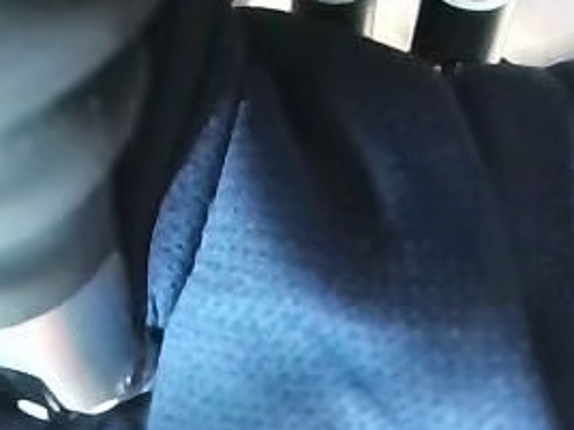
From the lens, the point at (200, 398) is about 68 millimeters away.
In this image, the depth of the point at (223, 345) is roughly 65 millimeters.
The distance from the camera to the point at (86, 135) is 56 millimeters.
